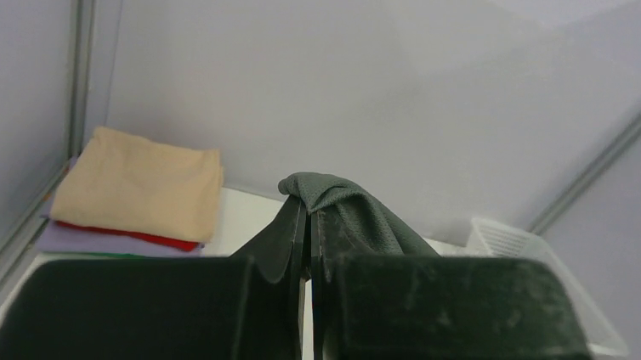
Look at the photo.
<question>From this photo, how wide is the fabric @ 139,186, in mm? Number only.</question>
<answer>246</answer>
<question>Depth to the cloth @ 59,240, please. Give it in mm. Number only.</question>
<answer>562</answer>
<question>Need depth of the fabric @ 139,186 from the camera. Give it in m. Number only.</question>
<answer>0.634</answer>
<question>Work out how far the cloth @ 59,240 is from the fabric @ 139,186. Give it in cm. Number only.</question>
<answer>14.0</answer>
